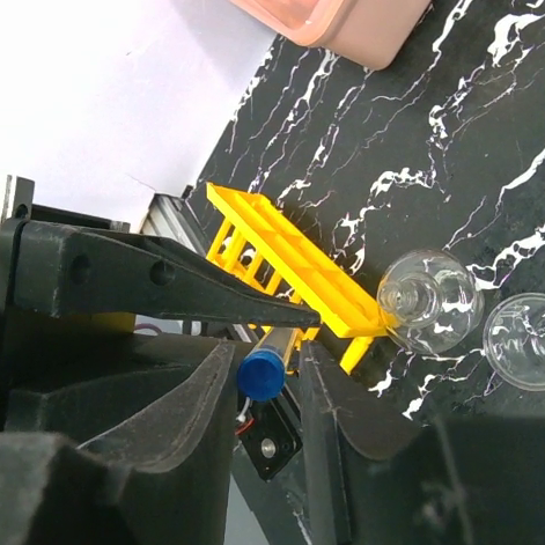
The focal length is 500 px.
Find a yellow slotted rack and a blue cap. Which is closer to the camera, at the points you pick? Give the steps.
Yellow slotted rack: pixel (256, 228), depth ≈ 48.9 cm
Blue cap: pixel (263, 367), depth ≈ 14.1 cm
Depths: 14.1 < 48.9
Closer to the camera: blue cap
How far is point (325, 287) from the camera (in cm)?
43.5
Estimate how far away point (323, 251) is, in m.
0.508
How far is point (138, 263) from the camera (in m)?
0.152
